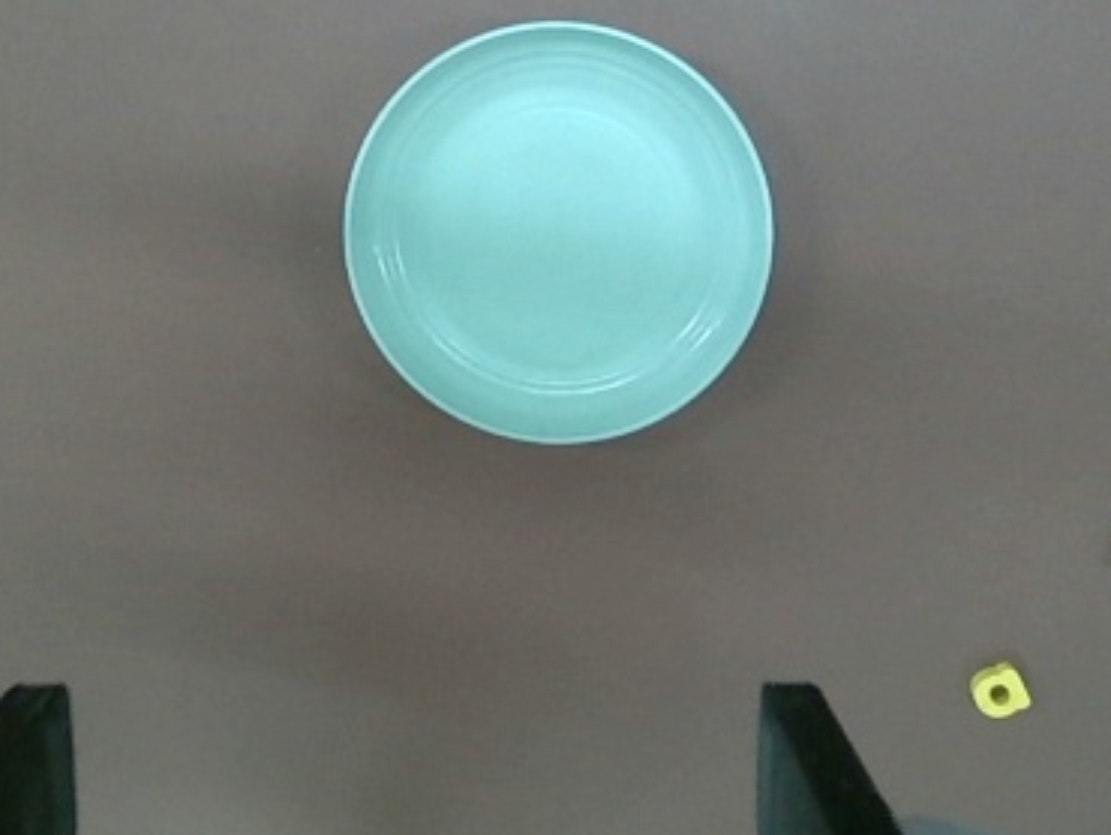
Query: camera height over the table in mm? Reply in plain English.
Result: The lens's height over the table is 551 millimetres.
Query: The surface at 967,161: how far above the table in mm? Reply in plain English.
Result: The surface at 967,161 is 0 millimetres above the table.
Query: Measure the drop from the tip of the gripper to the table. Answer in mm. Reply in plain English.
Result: The tool tip's height over the table is 405 millimetres.
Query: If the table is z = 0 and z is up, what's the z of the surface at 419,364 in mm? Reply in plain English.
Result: The surface at 419,364 is 21 millimetres above the table.
